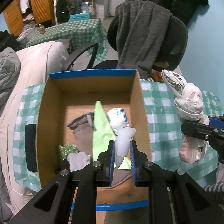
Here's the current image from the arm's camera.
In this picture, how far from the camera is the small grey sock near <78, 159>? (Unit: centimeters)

19.6 cm

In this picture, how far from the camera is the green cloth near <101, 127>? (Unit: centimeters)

24.7 cm

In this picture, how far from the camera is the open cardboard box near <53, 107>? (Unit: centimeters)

25.9 cm

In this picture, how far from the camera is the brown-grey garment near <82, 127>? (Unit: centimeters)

24.3 cm

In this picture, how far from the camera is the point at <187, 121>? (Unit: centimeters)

10.7 cm

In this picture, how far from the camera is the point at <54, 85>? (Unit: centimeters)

26.2 cm

